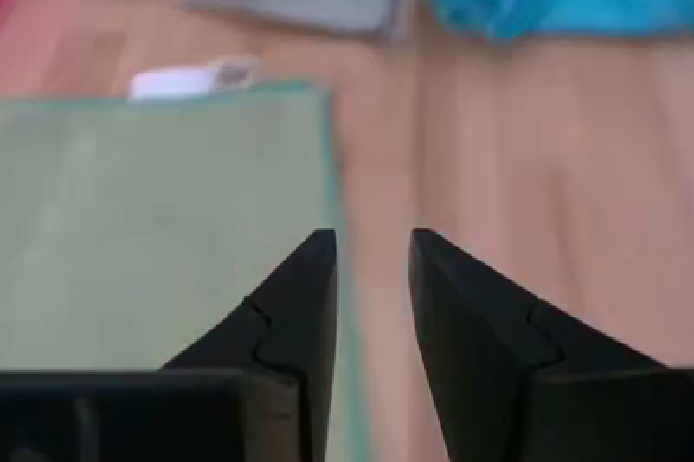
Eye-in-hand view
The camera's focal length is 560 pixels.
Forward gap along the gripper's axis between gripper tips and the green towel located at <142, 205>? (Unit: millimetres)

approx. 172 millimetres

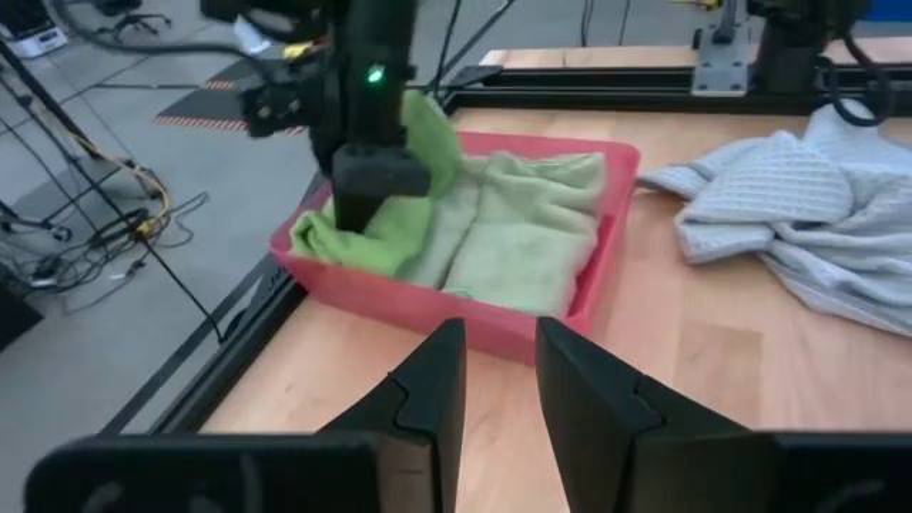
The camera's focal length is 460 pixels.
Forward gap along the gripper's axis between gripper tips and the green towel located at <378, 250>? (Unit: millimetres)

approx. 227 millimetres

